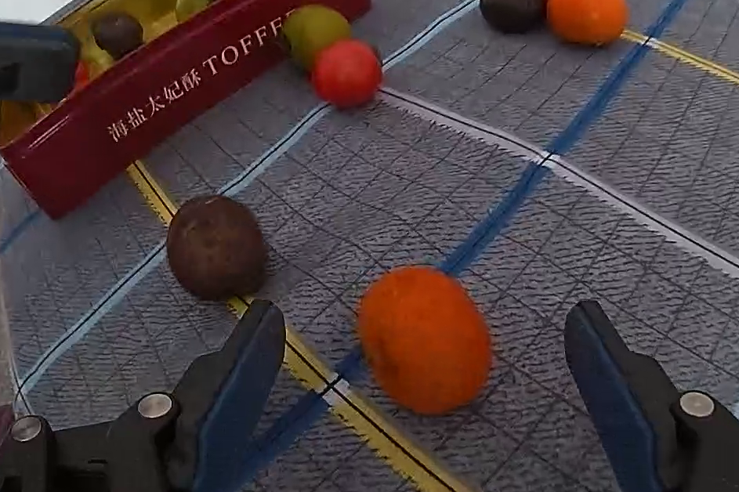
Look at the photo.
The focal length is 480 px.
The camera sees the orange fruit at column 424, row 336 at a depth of 0.104 m.
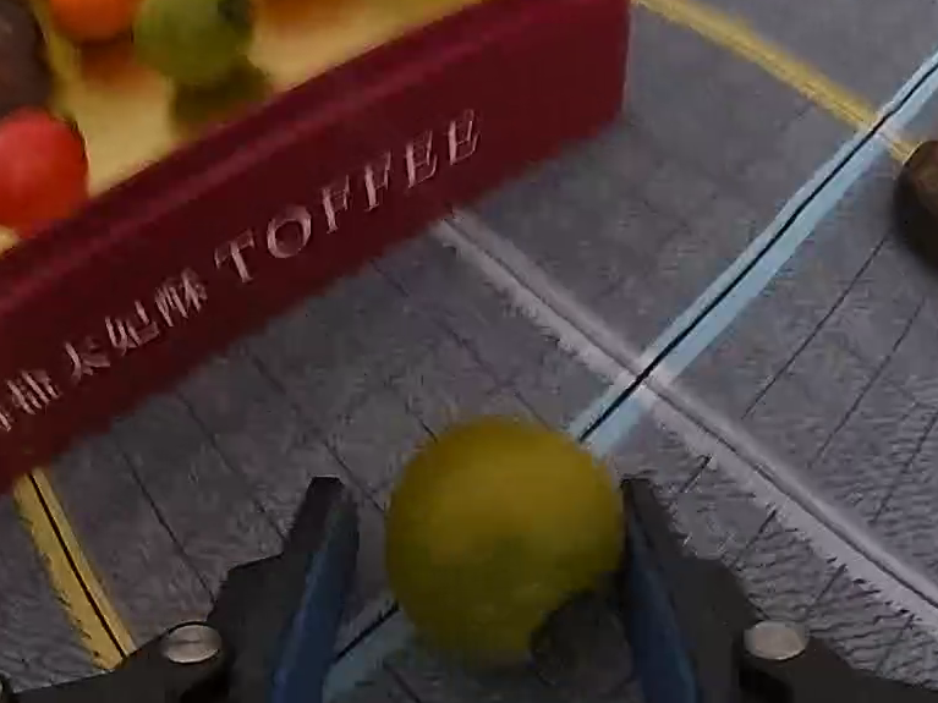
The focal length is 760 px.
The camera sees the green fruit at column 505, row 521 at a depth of 0.096 m.
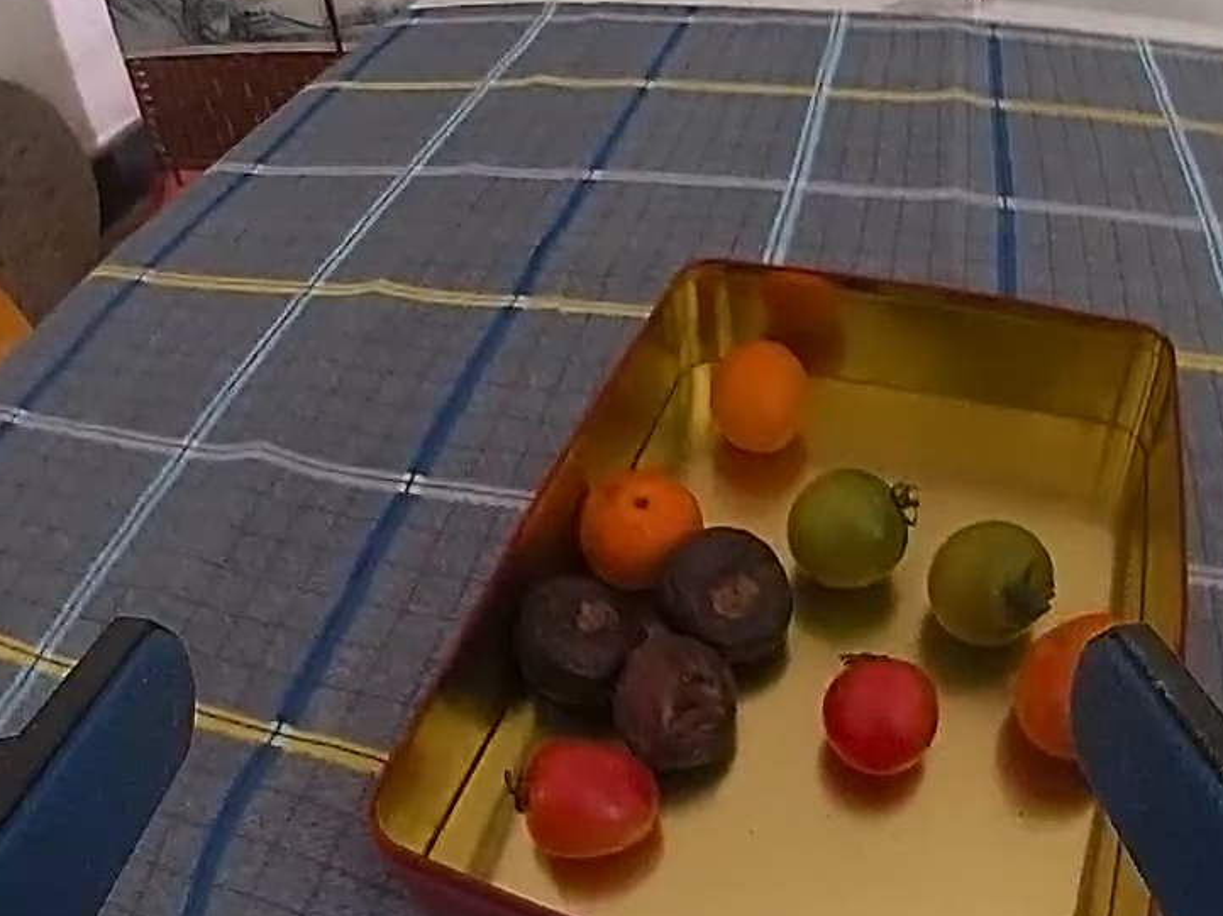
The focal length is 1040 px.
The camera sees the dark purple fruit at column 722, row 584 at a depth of 0.286 m.
